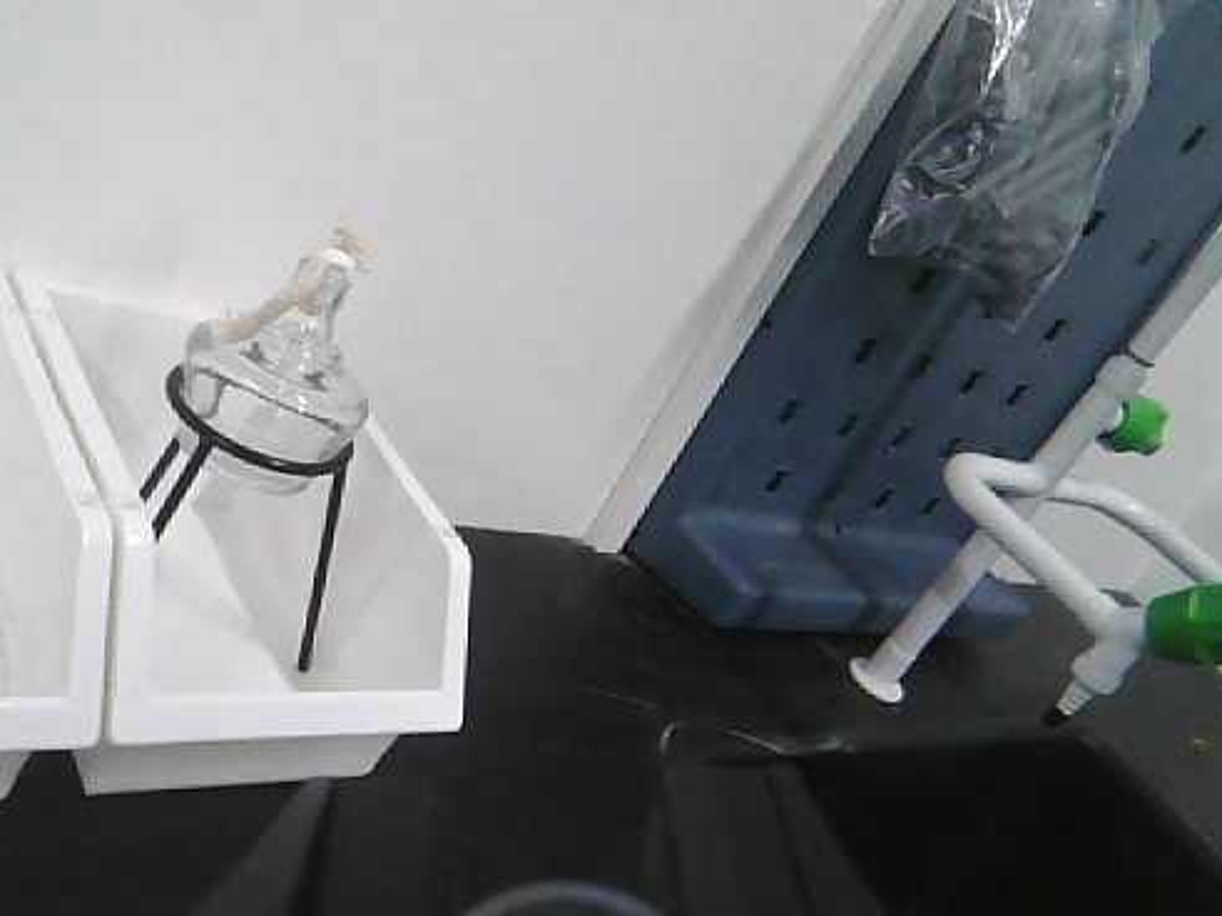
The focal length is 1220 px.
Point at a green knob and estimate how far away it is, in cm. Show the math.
Location: (1205, 623)
Edges: (1209, 583), (1209, 663)
Size in pixels = 663 - 583 = 80 px
True size ≈ 4.1 cm
Depth = focal length * true size / size in pixels = 1220 * 4.1 / 80 = 62.5 cm
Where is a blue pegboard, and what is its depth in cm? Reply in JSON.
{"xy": [802, 516], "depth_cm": 95.2}
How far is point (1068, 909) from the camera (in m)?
0.983
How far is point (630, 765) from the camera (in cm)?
67.9
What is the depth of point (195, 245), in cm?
58.8
